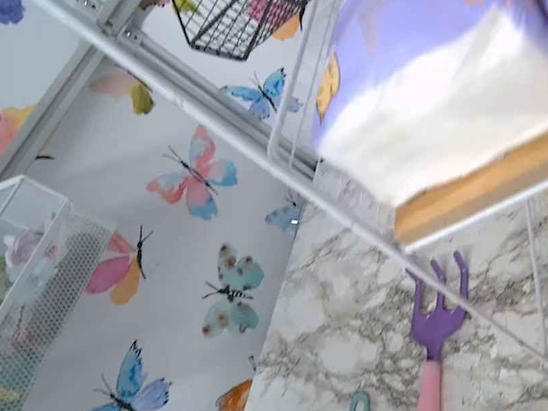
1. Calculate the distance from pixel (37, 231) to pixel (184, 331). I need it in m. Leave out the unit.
0.267
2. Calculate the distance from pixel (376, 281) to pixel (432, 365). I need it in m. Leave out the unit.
0.167
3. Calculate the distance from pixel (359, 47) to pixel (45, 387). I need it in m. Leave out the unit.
0.644
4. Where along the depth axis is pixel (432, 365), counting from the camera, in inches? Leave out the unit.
17.0
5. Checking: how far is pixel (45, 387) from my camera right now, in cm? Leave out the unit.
67.5
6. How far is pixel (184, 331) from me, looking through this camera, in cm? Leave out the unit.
77.0
